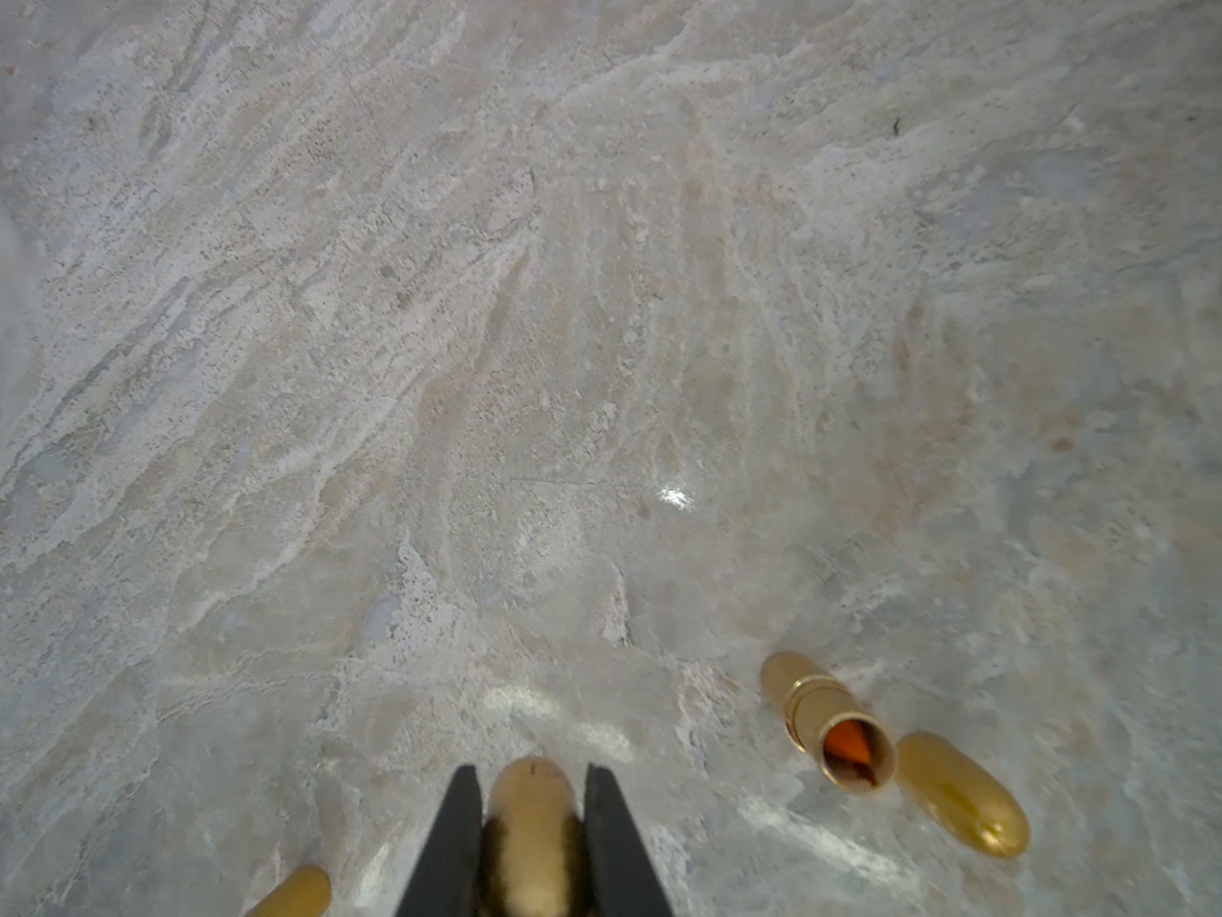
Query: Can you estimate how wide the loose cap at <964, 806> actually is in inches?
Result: Probably around 0.7 inches.
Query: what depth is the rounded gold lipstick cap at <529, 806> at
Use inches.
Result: Estimated at 3.2 inches.
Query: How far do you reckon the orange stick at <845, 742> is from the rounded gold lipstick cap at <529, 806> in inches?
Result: Approximately 3.3 inches.
